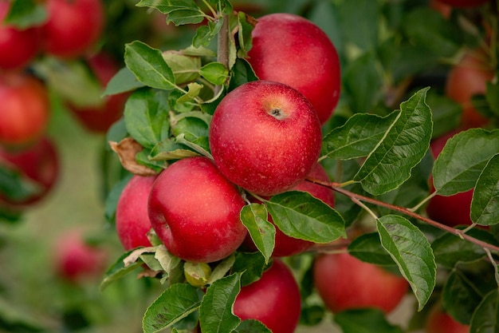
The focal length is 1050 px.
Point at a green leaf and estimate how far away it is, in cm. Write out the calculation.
Location: (398, 148)
Edges: (371, 193), (427, 88)
Span in the image = √((427 − 371)² + (193 − 88)²) = 119 px
Actual span ≈ 7.6 cm
Distance from the camera = focal length × actual span / span in the image = 1050 × 7.6 / 119 = 67.1 cm
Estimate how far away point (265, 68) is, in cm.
71.3
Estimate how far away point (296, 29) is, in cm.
72.9
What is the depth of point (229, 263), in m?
0.708
